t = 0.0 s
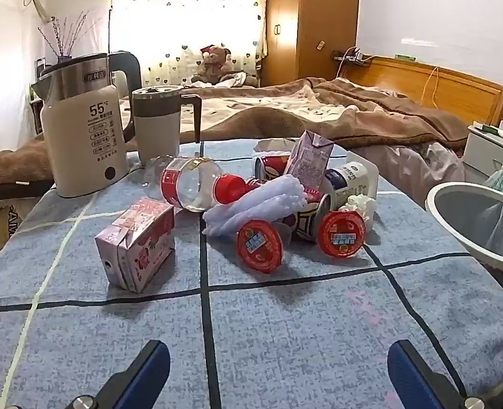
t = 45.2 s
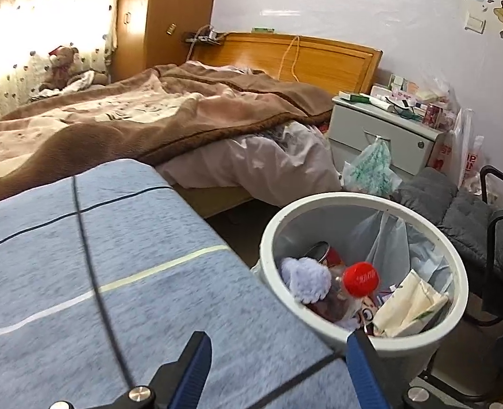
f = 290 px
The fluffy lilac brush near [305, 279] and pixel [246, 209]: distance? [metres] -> approx 0.771m
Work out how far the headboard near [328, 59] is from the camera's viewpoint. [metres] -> 1.363m from the camera.
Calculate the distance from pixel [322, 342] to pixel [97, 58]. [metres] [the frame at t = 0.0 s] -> Roughly 0.474m in a straight line.
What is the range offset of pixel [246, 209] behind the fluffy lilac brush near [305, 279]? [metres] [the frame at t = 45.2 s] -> About 0.767m.
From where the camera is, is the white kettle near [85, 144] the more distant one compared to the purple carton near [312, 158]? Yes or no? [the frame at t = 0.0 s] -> yes
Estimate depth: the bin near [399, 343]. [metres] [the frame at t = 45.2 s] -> I'd estimate 0.200m.
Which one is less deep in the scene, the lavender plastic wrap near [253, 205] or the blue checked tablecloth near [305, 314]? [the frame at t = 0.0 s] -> The blue checked tablecloth.
